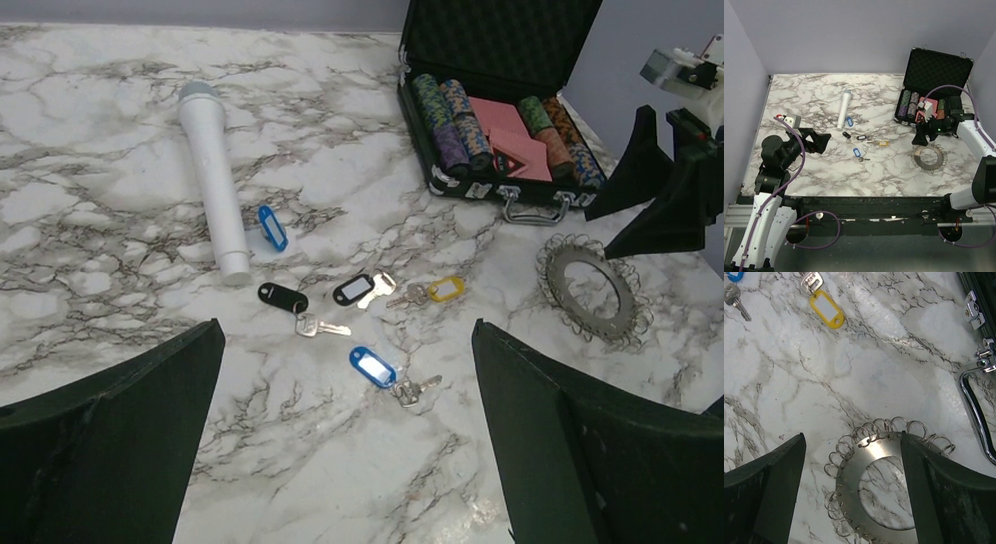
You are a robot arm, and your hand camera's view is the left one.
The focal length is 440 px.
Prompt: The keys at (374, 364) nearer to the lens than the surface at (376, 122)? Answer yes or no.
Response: Yes.

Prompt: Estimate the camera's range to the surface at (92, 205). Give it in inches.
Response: The depth is 15.9 inches.

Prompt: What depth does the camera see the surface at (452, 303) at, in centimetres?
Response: I'd say 48.3 centimetres.

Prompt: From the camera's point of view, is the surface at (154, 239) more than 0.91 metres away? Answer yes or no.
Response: No.

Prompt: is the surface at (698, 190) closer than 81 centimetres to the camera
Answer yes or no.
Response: Yes.

